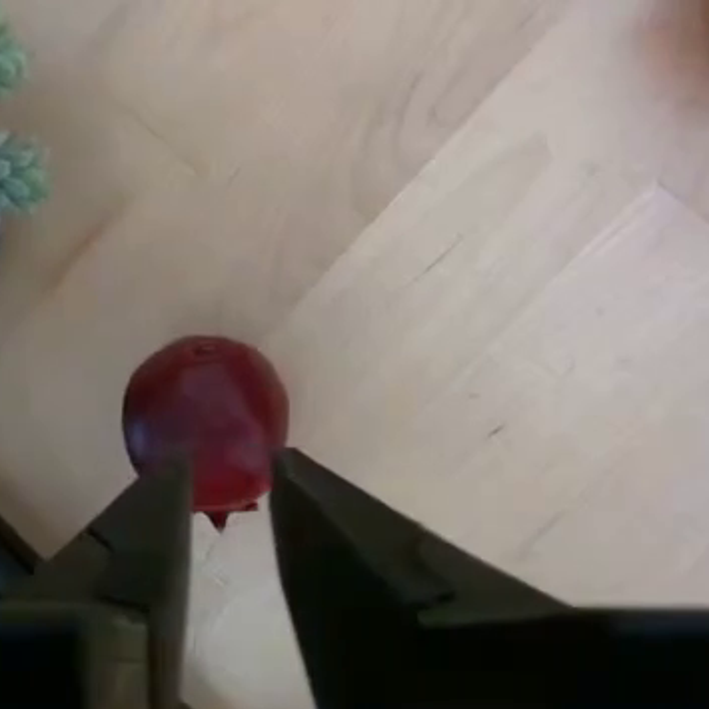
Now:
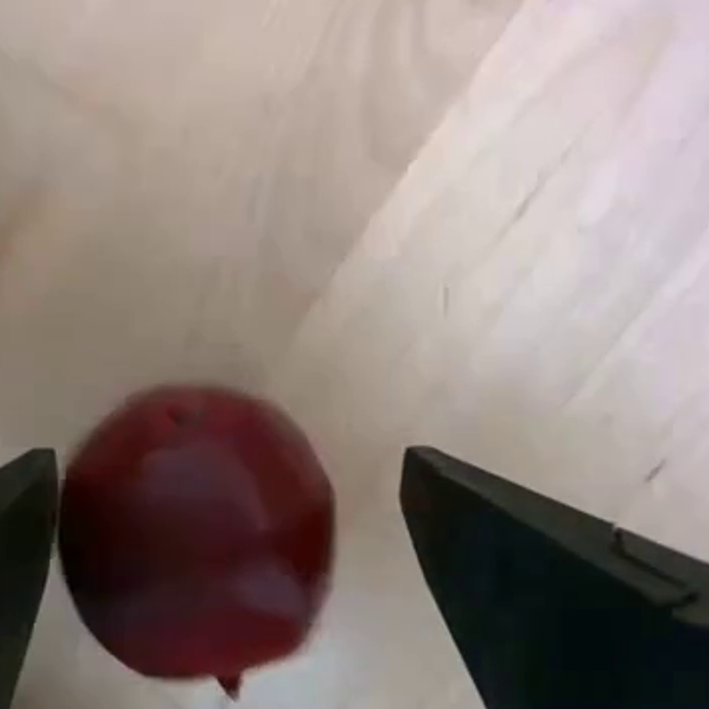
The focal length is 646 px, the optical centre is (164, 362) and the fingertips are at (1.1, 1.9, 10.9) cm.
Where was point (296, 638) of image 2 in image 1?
[257, 487]
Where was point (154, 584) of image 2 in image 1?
[178, 443]
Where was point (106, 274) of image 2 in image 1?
[166, 261]
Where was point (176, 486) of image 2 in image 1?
[197, 391]
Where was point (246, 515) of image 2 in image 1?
[235, 413]
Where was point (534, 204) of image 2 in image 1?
[450, 254]
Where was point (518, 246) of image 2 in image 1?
[436, 278]
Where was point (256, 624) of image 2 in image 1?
[235, 475]
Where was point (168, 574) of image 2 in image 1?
[186, 439]
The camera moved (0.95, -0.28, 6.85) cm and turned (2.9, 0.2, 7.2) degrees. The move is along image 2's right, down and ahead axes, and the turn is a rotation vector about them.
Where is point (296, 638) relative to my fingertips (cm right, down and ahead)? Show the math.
Match in image 1: (257, 487)
Lens distortion: small
Without the rotation = (257, 487) rotated by (-2.9, -0.2, -7.2) degrees = (273, 508)
Disparity in y = 508 - 638 = -130 px
Pixels from centre = 508 - 362 = 146 px
Depth = (focal length * move down - pixels from centre * move ahead) / disparity = (646 * (-0.28) - 146 * 6.85) / (-130) = (-180.88 - 1000.1) / (-130) = -1180.98 / (-130) = 9.1 cm
Right of the camera = (x - centre x) * depth / focal length = (296 - 164) * 9.1 / 646 = 1.9 cm
Down from the camera = (y - centre y) * depth / focal length = (638 - 362) * 9.1 / 646 = 3.9 cm
From the fingertips = (right, down, depth) - fingertips = (1.9, 3.9, 9.1) - (1.1, 1.9, 10.9) = (0.8, 2.0, -1.8) cm
Between the fingers? maybe
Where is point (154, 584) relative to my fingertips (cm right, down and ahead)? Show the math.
Match in image 1: (178, 443)
Lens distortion: small
Without the rotation = (178, 443) rotated by (-2.9, -0.2, -7.2) degrees = (188, 474)
Disparity in y = 474 - 584 = -110 px
Pixels from centre = 474 - 362 = 112 px
Depth = (focal length * move down - pixels from centre * move ahead) / disparity = (646 * (-0.28) - 112 * 6.85) / (-110) = (-180.88 - 767.2) / (-110) = -948.08 / (-110) = 8.6 cm
Right of the camera = (x - centre x) * depth / focal length = (154 - 164) * 8.6 / 646 = -0.1 cm
Down from the camera = (y - centre y) * depth / focal length = (584 - 362) * 8.6 / 646 = 3.0 cm
From the fingertips = (right, down, depth) - fingertips = (-0.1, 3.0, 8.6) - (1.1, 1.9, 10.9) = (-1.2, 1.1, -2.3) cm
Between the fingers? maybe
